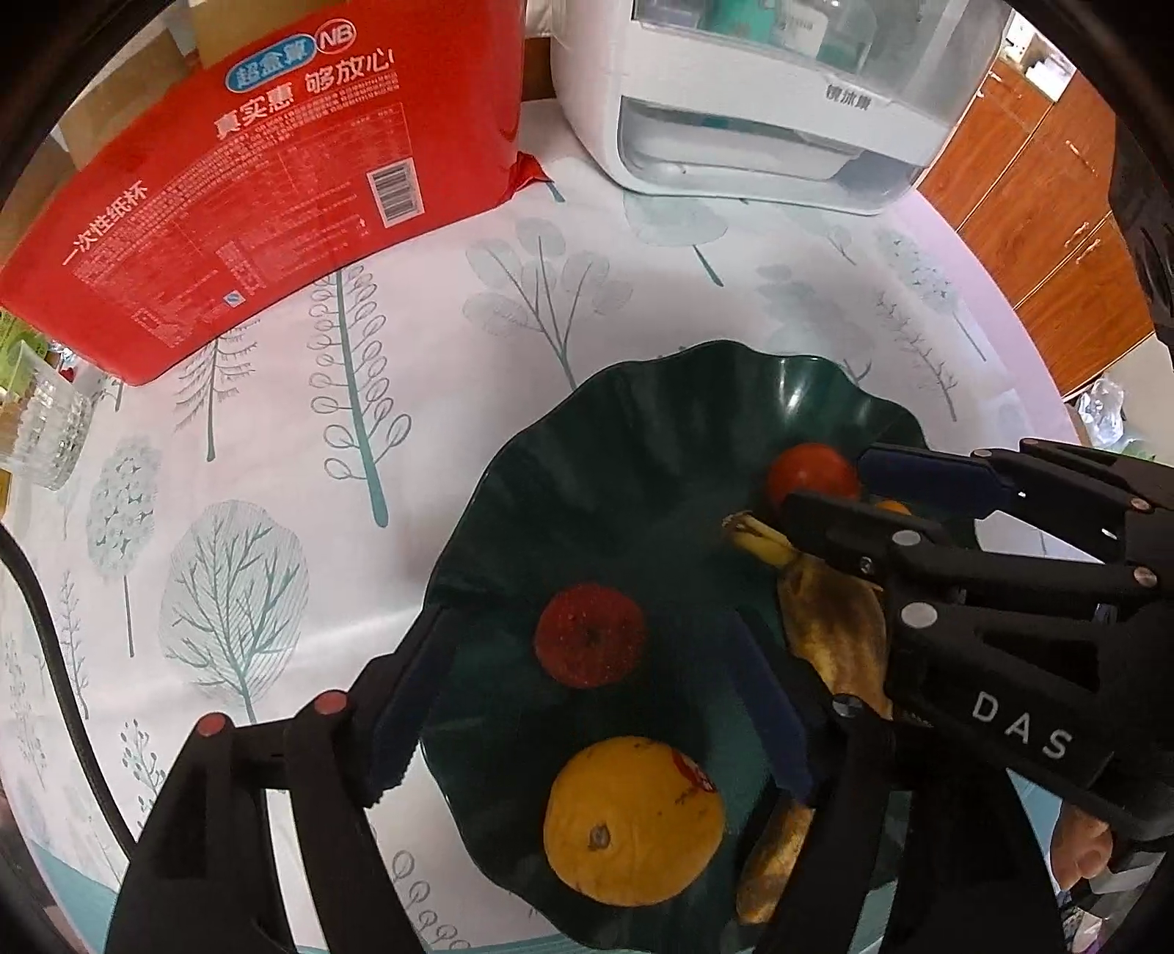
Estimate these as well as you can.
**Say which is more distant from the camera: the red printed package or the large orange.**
the red printed package

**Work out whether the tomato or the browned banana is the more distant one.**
the tomato

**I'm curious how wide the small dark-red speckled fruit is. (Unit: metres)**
approximately 0.032 m

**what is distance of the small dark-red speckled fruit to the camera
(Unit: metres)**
approximately 0.124 m

